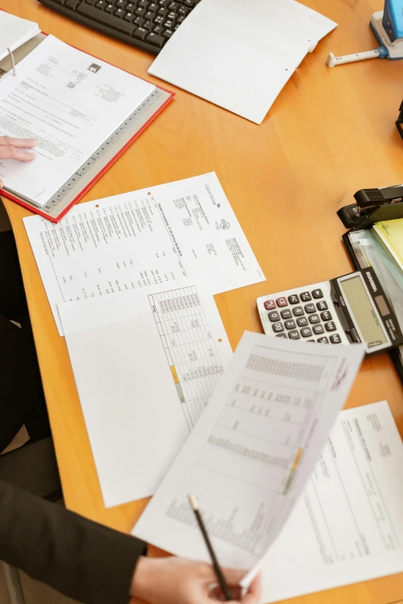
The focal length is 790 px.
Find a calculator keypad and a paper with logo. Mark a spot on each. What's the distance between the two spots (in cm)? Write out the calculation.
Calculator keypad: at (302, 315), depth ~ 99.6 cm
Paper with logo: at (144, 241), depth ~ 105.5 cm
Difference across the image ~ 22.4 cm
Depth difference = 105.5 - 99.6 = 5.9 cm
Distance = sqrt(difference across the image**2 + depth difference**2) = sqrt(22.4**2 + 5.9**2) = 23.2 cm
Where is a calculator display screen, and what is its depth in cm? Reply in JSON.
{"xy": [363, 311], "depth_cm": 99.2}
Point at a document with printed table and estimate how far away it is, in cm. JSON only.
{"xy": [251, 450], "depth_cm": 87.6}
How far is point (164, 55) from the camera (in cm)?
120.1
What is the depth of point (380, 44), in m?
1.25
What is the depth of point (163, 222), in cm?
107.3
